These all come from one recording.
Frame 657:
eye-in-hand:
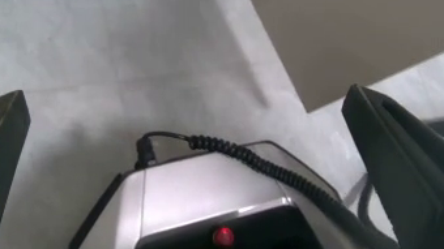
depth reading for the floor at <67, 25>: 840 mm
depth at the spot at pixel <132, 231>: 553 mm
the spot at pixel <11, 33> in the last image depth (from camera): 788 mm
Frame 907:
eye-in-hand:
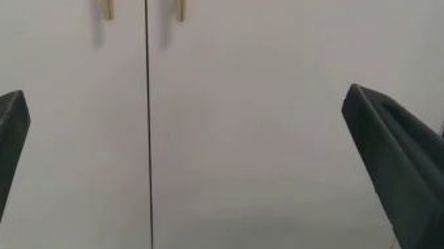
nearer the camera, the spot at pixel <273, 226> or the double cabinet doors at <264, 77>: The double cabinet doors at <264, 77>
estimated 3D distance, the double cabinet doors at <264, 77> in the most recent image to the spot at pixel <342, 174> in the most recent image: 210 mm
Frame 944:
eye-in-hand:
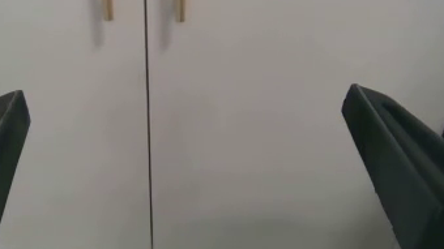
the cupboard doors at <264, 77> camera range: 556 mm
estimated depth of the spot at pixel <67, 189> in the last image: 637 mm
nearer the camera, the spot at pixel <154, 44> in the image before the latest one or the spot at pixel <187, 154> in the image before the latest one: The spot at pixel <154, 44> in the image before the latest one
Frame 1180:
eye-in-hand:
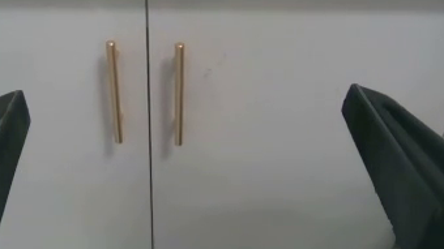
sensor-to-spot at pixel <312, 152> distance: 632 mm
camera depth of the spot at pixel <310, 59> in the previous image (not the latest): 548 mm
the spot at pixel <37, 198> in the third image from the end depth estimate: 643 mm
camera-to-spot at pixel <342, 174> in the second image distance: 663 mm
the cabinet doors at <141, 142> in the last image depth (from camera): 595 mm
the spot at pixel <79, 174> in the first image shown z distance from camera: 782 mm
